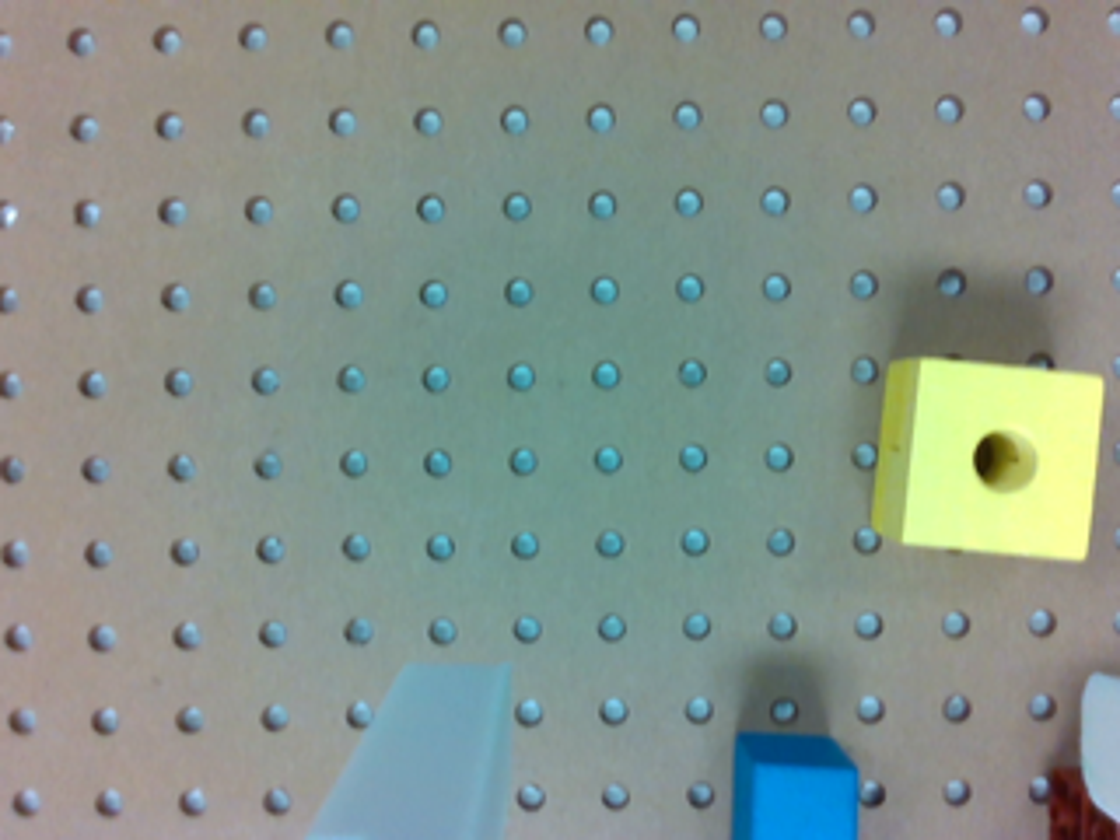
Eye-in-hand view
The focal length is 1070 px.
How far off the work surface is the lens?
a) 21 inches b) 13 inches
b
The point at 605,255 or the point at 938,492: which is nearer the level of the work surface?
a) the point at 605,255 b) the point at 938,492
a
